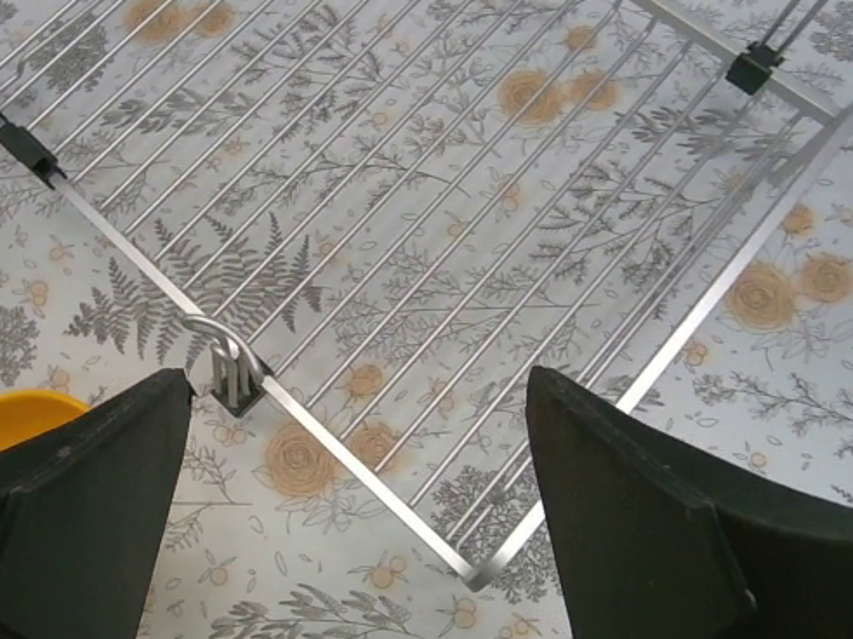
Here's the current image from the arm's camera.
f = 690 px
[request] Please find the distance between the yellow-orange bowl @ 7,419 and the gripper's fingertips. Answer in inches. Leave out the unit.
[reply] 10.9
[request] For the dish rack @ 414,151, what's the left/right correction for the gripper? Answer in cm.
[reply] right: 3.3
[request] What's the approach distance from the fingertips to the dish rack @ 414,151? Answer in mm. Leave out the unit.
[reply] 265
